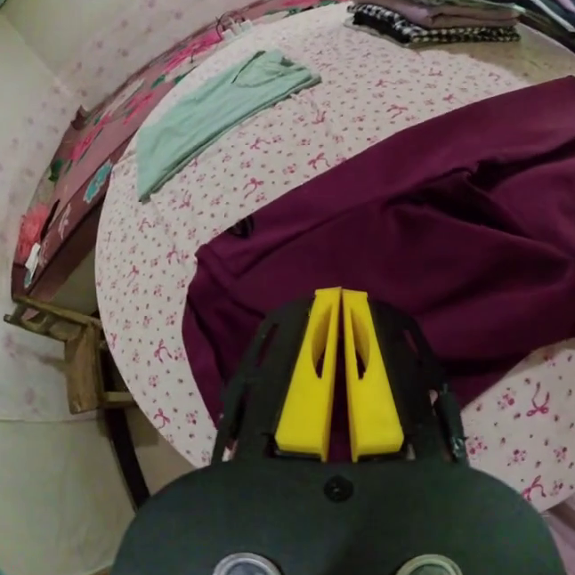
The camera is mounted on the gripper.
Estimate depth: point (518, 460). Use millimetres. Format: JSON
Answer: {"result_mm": 113}
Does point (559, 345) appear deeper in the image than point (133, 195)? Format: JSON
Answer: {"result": false}
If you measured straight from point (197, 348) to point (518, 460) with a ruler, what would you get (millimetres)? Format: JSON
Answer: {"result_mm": 301}
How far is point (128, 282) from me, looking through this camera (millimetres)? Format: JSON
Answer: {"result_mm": 335}
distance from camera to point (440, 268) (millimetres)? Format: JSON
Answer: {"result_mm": 166}
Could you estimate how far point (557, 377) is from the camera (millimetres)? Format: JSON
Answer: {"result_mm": 117}
